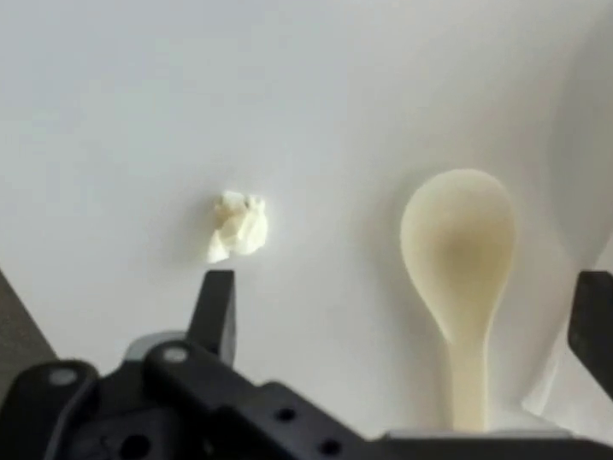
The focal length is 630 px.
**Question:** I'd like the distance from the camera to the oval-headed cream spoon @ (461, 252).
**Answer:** 209 mm

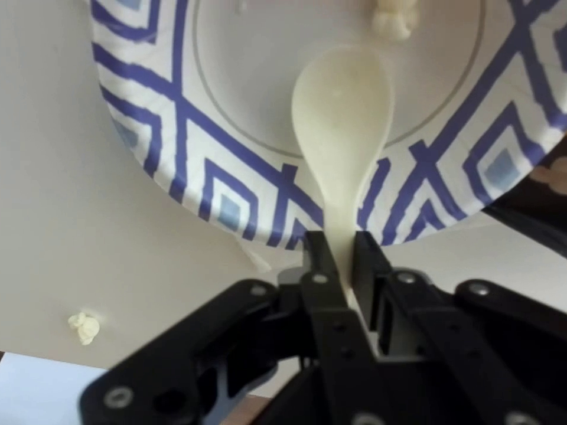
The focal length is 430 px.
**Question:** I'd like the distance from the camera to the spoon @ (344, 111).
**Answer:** 160 mm

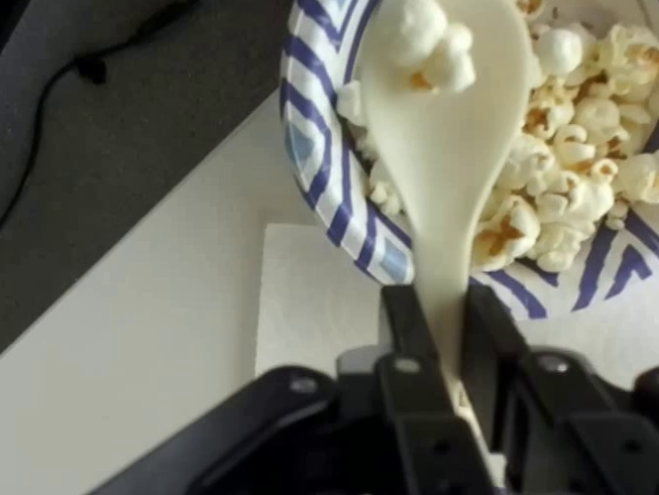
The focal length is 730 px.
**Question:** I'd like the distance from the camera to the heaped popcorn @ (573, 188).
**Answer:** 228 mm

